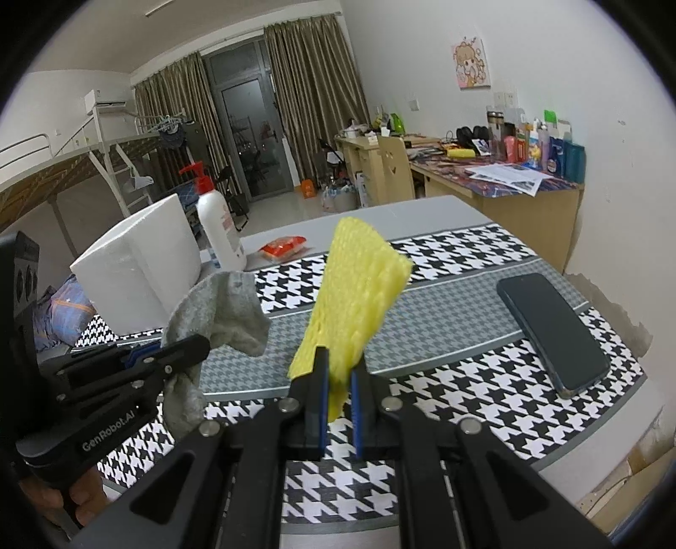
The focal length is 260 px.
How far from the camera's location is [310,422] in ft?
0.240

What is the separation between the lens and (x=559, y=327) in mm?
188

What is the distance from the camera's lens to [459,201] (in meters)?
0.505

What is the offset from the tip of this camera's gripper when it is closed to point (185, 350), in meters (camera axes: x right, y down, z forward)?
(-0.099, 0.004, 0.012)

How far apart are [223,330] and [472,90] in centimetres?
161.0

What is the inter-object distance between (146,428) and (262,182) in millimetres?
4070

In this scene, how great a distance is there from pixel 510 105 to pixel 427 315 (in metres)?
1.234

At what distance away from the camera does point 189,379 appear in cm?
14.5

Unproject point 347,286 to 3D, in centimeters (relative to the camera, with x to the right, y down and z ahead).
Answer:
(0.4, -0.1, 11.1)

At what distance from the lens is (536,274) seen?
10.08 inches

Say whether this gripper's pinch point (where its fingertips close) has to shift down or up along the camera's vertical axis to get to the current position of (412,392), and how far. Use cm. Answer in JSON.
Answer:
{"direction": "down", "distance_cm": 5.0}

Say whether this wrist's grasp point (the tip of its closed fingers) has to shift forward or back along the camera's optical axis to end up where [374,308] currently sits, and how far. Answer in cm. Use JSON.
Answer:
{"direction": "back", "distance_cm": 3.8}

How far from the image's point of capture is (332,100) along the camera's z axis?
296.5cm

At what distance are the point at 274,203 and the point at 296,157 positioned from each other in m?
0.746

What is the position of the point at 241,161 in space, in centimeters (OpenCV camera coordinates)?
(-149.2, -194.5, 345.3)

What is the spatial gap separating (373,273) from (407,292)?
0.727 feet

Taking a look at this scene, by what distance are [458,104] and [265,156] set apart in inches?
121.26

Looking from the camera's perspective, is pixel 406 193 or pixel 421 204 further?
pixel 406 193

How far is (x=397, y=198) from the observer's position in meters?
1.199

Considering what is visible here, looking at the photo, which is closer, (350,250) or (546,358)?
(350,250)

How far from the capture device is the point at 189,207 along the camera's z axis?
2.717 m

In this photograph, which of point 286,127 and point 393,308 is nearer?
point 393,308

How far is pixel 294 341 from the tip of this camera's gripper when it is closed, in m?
0.153

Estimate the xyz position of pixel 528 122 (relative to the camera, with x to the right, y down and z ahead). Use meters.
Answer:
(0.816, -0.711, 0.712)

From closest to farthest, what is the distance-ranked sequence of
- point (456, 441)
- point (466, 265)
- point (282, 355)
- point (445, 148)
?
point (456, 441) → point (282, 355) → point (466, 265) → point (445, 148)

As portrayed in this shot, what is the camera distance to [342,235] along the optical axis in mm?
137

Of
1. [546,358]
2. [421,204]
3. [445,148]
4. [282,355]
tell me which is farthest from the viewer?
[445,148]
